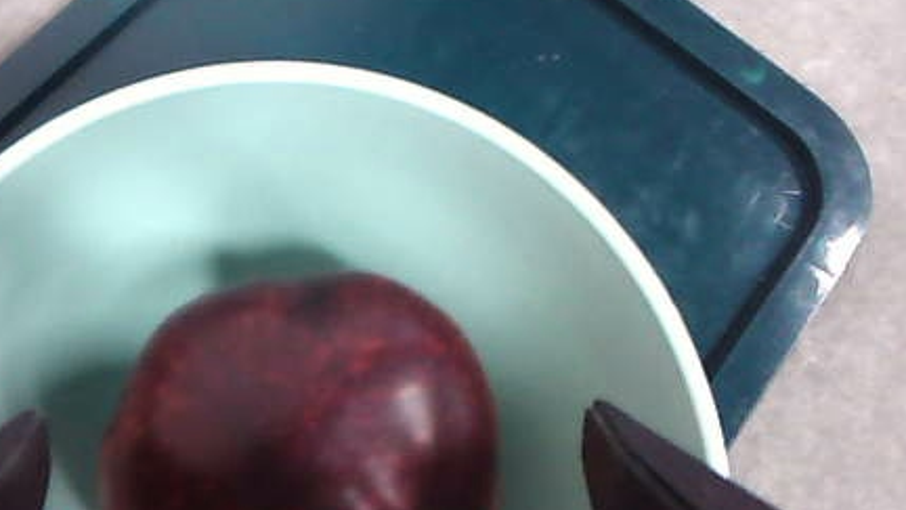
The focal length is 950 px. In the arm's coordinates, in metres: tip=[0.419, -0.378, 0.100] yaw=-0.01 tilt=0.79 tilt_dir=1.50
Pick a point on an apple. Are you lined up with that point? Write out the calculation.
Apple: at (296, 464)
Where the gripper would land if lowered straight down: (324, 443)
Gap right in the image ≈ -0.004 m
Gap up in the image ≈ -0.003 m
Image right, in the arm's axes = (cos(yaw), sin(yaw)) = (cos(-0.01), sin(-0.01)) = (1.000, -0.010)
Image up, in the arm's axes = (-sin(yaw), cos(yaw)) = (0.010, 1.000)
Move = gap right × image right + gap up × image up = -0.004 × (1.000, -0.010) + (-0.003) × (0.010, 1.000) = (-0.004, -0.003) m
New position = tip + move = (0.419, -0.378) + (-0.004, -0.003) = (0.415, -0.381) m
Distance to move = √((-0.004)² + (-0.003)²) = 0.005 m
Lined up (within 0.02 m)? 0.005 < 0.02, so yes
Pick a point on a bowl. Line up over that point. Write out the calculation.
Bowl: at (185, 183)
Where the gripper would land if lowered straight down: (324, 443)
Gap right in the image ≈ -0.023 m
Gap up in the image ≈ 0.049 m
Image right, in the arm's axes = (cos(yaw), sin(yaw)) = (cos(-0.01), sin(-0.01)) = (1.000, -0.010)
Image up, in the arm's axes = (-sin(yaw), cos(yaw)) = (0.010, 1.000)
Move = gap right × image right + gap up × image up = -0.023 × (1.000, -0.010) + 0.049 × (0.010, 1.000) = (-0.023, 0.049) m
New position = tip + move = (0.419, -0.378) + (-0.023, 0.049) = (0.396, -0.329) m
Distance to move = √((-0.023)² + 0.049²) = 0.054 m
Lined up before moving (within 0.02 m)? 0.054 ≥ 0.02, so no
